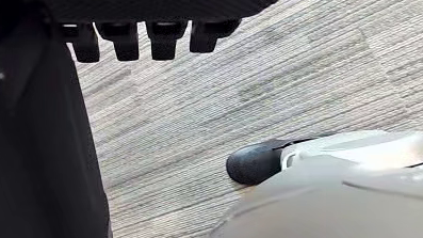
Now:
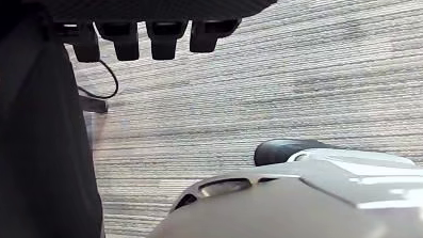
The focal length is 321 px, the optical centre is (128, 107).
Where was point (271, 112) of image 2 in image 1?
[228, 125]
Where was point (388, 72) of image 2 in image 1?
[313, 61]
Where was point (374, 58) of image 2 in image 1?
[297, 53]
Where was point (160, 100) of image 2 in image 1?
[128, 144]
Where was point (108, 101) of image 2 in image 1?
hidden
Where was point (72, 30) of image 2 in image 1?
on the gripper
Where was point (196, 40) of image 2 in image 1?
on the gripper
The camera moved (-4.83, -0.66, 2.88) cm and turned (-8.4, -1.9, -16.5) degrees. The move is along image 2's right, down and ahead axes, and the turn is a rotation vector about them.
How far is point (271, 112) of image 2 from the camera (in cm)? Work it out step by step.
Same point in image 1: (228, 125)
Lens distortion: small
Without the rotation = (228, 125) rotated by (8.4, 1.9, 16.5) degrees = (237, 108)
Shift in x = 237 − 271 = -34 px
Pixels from centre = 237 − 128 = 109 px
Depth = (focal length × move right − pixels from centre × move ahead) / shift = (321 × (-4.83) − 109 × 2.88) / (-34) = (-1550.43 − 313.92) / (-34) = -1864.35 / (-34) = 54.8 cm
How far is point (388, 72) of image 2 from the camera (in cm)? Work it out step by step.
Same point in image 1: (313, 61)
Lens distortion: small
Without the rotation = (313, 61) rotated by (8.4, 1.9, 16.5) degrees = (344, 70)
Shift in x = 344 − 388 = -44 px
Pixels from centre = 344 − 128 = 216 px
Depth = (focal length × move right − pixels from centre × move ahead) / shift = (321 × (-4.83) − 216 × 2.88) / (-44) = (-1550.43 − 622.08) / (-44) = -2172.51 / (-44) = 49.4 cm
